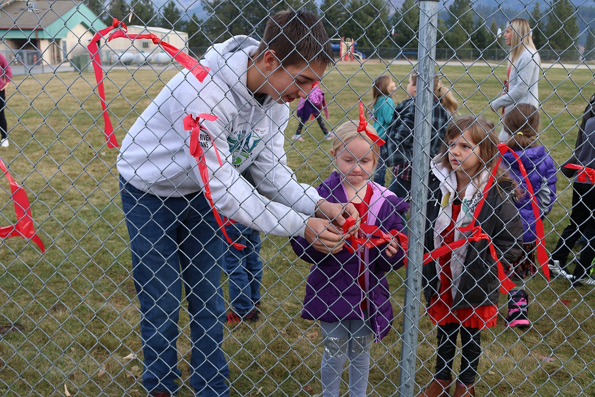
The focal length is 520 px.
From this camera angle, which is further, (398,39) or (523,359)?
(398,39)

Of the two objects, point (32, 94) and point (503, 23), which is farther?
point (32, 94)

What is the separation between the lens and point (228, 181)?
1963 millimetres

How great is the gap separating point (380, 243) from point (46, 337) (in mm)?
2375

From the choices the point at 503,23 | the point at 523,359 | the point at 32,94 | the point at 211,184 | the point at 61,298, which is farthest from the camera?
the point at 32,94

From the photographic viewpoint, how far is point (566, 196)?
6168mm

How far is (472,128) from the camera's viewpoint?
9.15 ft

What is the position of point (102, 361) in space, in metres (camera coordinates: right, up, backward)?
(-1.18, -0.98, -3.13)

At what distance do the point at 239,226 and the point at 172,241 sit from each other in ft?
3.22

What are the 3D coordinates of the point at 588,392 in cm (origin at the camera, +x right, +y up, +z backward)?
(161, -107, -287)

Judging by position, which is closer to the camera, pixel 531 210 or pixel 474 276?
pixel 474 276

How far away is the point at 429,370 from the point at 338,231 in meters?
1.46

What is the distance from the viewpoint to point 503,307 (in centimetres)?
379

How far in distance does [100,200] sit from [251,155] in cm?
453

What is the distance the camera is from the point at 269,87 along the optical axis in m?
2.00

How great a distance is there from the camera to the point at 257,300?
3645mm

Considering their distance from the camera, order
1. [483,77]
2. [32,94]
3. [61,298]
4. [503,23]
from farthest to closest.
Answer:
[483,77]
[32,94]
[61,298]
[503,23]

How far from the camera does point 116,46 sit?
34.5 m

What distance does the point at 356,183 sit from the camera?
2.50 meters

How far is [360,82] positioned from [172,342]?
15.5 metres

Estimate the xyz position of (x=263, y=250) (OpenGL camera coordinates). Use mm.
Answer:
(-319, -480, -4812)

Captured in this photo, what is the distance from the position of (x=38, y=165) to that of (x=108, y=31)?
6.74 metres

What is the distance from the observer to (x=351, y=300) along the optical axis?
2439mm
